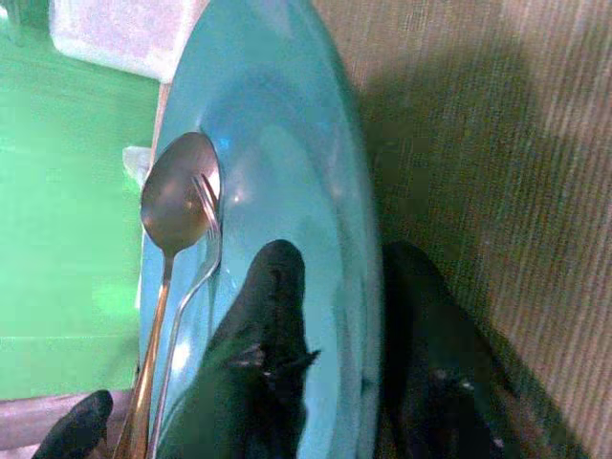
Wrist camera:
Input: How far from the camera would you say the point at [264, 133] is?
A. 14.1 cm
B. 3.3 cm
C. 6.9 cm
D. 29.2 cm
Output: A.
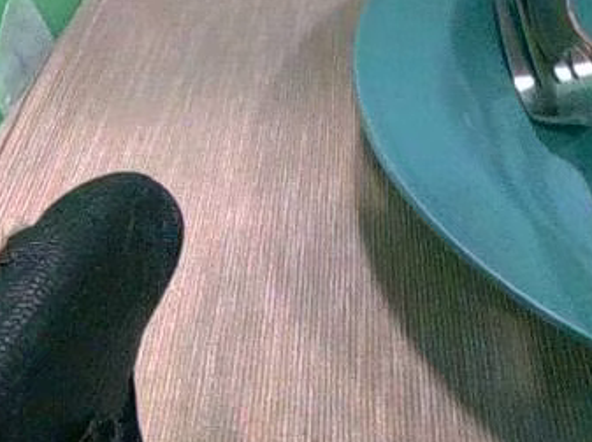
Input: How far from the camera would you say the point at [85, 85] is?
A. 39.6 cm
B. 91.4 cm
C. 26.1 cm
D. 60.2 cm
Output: C.
